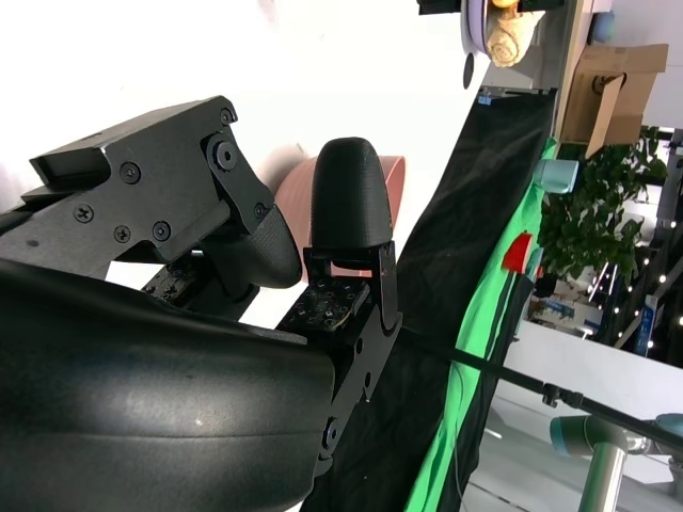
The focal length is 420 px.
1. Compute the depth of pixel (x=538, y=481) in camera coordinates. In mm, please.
Roughly 1805 millimeters from the viewpoint.
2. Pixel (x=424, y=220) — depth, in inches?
Roughly 37.3 inches.
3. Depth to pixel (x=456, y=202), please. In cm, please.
94.4 centimeters from the camera.
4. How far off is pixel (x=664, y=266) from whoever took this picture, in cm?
Roughly 406.9 centimeters from the viewpoint.
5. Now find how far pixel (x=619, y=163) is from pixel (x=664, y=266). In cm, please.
Roughly 190.6 centimeters in a straight line.
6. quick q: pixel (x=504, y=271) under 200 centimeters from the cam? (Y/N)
Y.
